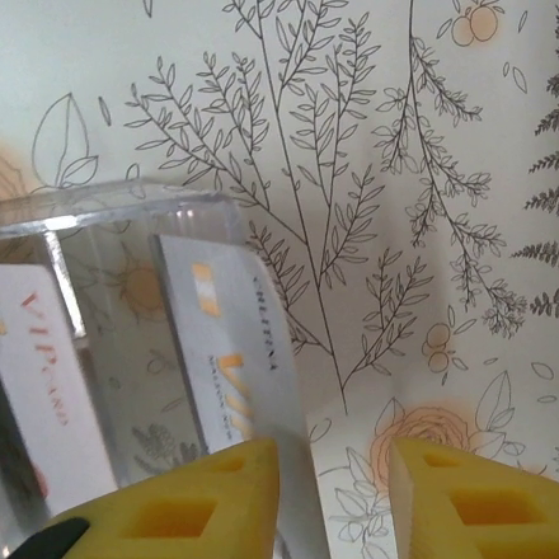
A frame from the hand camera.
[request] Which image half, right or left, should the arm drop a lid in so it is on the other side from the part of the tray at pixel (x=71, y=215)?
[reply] right
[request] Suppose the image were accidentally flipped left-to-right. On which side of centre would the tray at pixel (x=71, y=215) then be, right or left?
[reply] right
